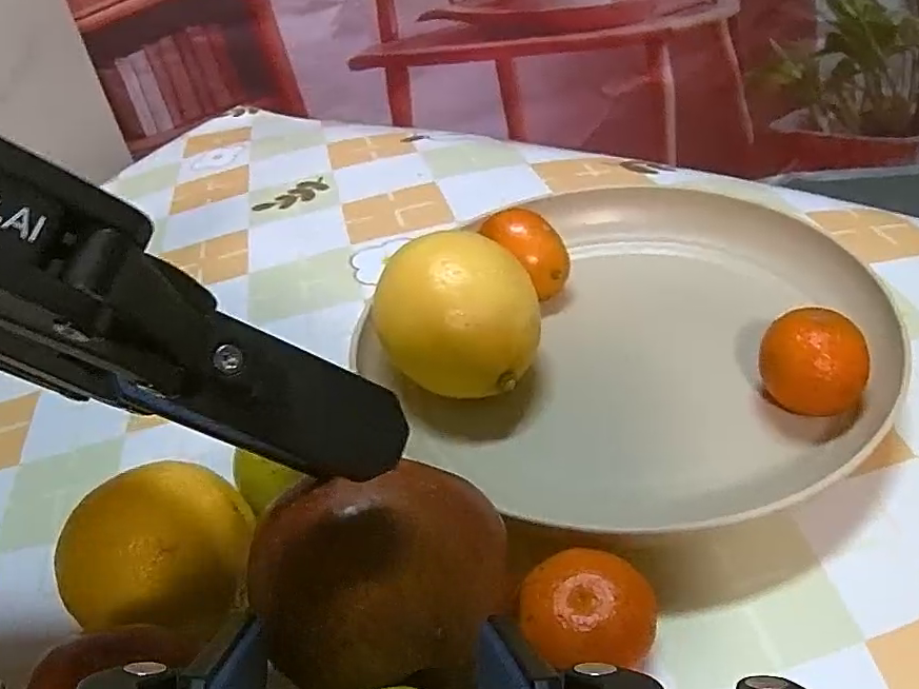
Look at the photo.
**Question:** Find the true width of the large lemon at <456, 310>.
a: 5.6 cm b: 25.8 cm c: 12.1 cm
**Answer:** a: 5.6 cm

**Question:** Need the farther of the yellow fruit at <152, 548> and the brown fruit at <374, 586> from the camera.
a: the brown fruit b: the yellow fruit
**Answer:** b: the yellow fruit

